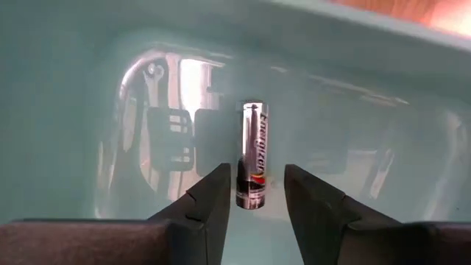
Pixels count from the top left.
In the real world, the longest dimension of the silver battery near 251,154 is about five centimetres.
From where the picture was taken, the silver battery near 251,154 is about eleven centimetres away.
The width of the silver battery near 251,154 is one centimetre.
